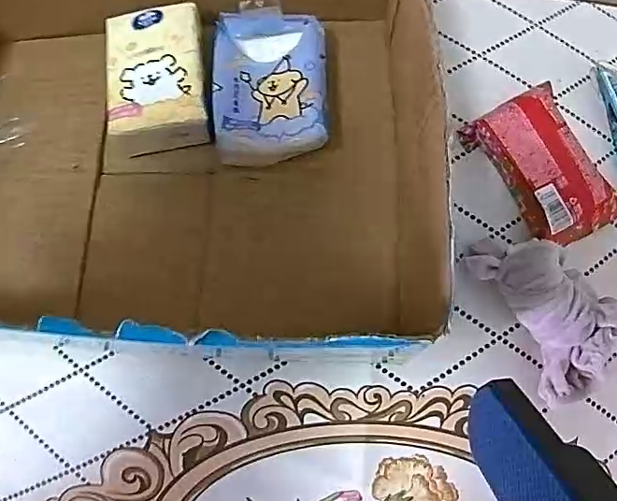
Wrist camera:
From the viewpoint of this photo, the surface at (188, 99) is 346 mm away.
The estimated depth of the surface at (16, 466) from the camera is 339 mm.
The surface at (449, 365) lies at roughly 352 mm from the camera.
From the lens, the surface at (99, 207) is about 373 mm away.
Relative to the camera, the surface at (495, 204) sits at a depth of 376 mm.
